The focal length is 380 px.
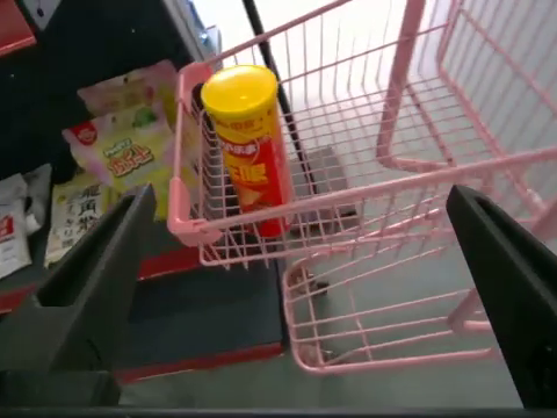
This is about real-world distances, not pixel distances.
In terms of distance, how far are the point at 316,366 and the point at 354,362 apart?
0.296ft

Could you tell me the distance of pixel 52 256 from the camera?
682 mm

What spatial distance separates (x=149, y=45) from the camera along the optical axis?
65.8 cm

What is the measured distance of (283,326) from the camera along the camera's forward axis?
3.091 feet

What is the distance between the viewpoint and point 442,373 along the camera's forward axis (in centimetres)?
89.4

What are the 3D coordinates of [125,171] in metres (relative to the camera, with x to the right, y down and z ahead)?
(-0.247, -0.061, 0.611)

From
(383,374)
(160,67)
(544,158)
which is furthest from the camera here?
(383,374)

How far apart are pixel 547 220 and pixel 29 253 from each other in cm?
82.2

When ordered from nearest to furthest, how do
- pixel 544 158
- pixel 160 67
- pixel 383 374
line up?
1. pixel 544 158
2. pixel 160 67
3. pixel 383 374

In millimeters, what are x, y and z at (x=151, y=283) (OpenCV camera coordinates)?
(-366, 216, 1086)

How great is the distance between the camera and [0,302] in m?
0.71

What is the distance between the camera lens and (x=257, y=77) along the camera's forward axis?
34.2 centimetres

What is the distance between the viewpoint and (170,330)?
3.271ft

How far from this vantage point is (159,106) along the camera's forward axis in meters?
0.57

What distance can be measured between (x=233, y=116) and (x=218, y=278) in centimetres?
77.3

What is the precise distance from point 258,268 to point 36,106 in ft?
2.05

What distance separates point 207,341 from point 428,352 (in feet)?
1.76

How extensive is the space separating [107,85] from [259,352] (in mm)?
680

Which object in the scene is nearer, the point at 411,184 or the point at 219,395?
the point at 411,184

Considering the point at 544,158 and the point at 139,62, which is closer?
the point at 544,158

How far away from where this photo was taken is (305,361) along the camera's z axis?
34.51 inches

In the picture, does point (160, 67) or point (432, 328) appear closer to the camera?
point (160, 67)

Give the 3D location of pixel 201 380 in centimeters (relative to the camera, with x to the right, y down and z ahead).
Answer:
(-20.5, 45.3, 100.1)
